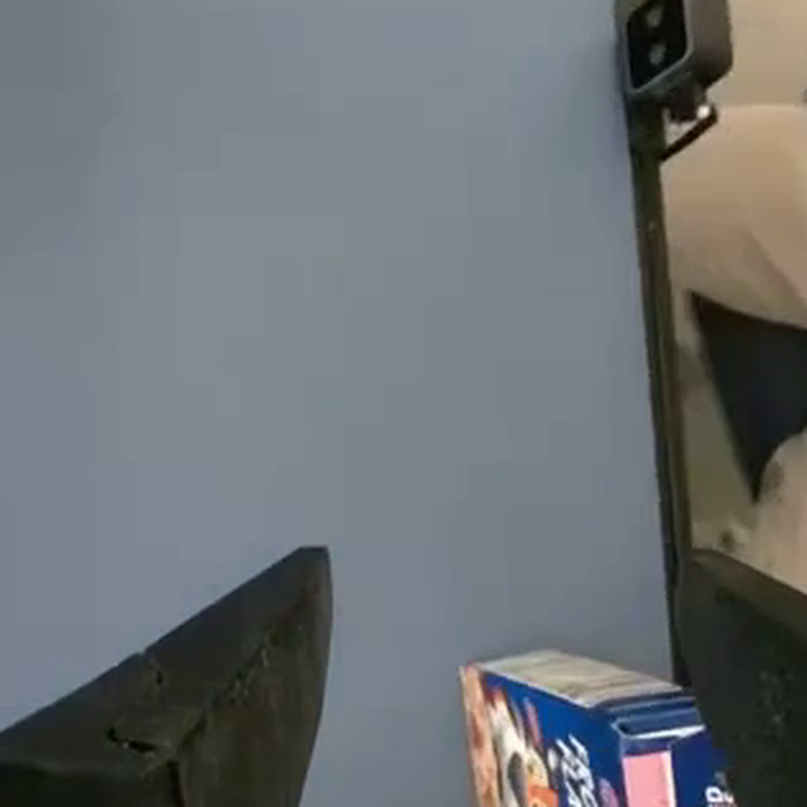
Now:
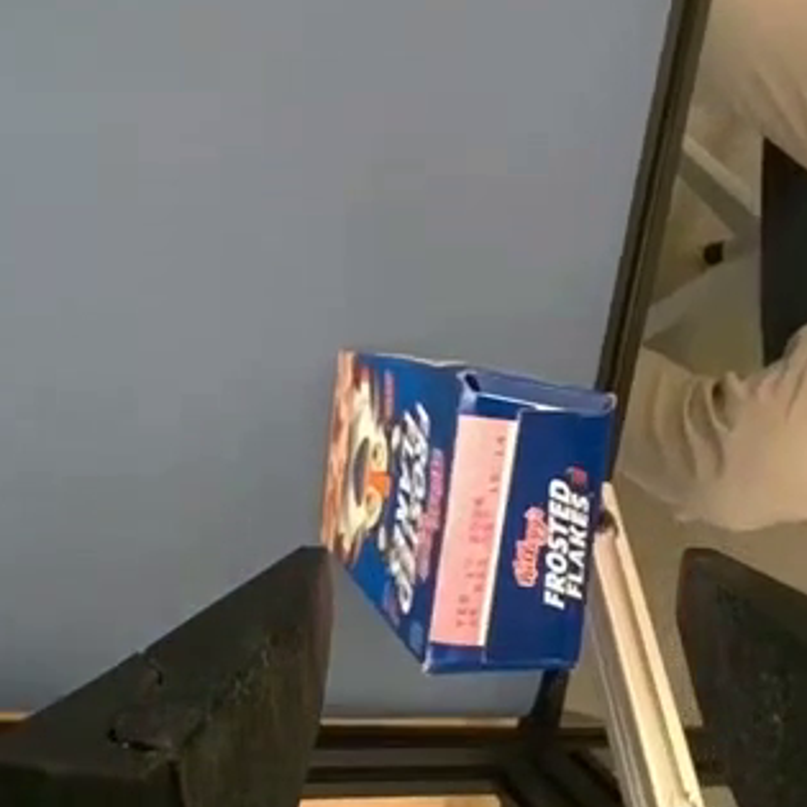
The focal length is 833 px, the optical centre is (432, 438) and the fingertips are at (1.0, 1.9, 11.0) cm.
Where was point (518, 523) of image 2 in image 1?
out of view
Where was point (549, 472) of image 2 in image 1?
[702, 783]
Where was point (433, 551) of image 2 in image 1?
out of view
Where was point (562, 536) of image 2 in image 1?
out of view
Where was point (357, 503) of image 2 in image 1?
out of view
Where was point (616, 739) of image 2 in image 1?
out of view
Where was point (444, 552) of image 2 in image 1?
out of view
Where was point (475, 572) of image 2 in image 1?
out of view
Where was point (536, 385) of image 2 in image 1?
[671, 710]
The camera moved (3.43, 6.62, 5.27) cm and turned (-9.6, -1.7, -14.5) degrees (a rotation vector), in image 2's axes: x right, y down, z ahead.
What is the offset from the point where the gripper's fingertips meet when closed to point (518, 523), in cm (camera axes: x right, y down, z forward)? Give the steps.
Same point in image 1: out of view, so can't triangulate
Depth ≈ 19.2 cm
Right of the camera = (x - centre x) * depth / focal length = (518 - 432) * 19.2 / 833 = 2.0 cm
Down from the camera = (y - centre y) * depth / focal length = (523 - 438) * 19.2 / 833 = 2.0 cm
From the fingertips = (right, down, depth) - fingertips = (2.0, 2.0, 19.2) - (1.0, 1.9, 11.0) = (1.0, 0.1, 8.2) cm
Between the fingers? no
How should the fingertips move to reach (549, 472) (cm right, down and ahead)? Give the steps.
Same point in image 1: (702, 783)
Lens distortion: small
Without the rotation = (702, 783) rotated by (9.6, 1.7, 14.5) degrees = (639, 688)
Disparity in y = 688 - 472 = 216 px
Pixels from centre = 688 - 438 = 250 px
Depth = (focal length * move down - pixels from centre * move ahead) / disparity = (833 * 6.62 - 250 * 5.27) / 216 = (5514.46 - 1317.5) / 216 = 4196.96 / 216 = 19.4 cm
Right of the camera = (x - centre x) * depth / focal length = (549 - 432) * 19.4 / 833 = 2.7 cm
Down from the camera = (y - centre y) * depth / focal length = (472 - 438) * 19.4 / 833 = 0.8 cm
From the fingertips = (right, down, depth) - fingertips = (2.7, 0.8, 19.4) - (1.0, 1.9, 11.0) = (1.7, -1.1, 8.4) cm
Between the fingers? no
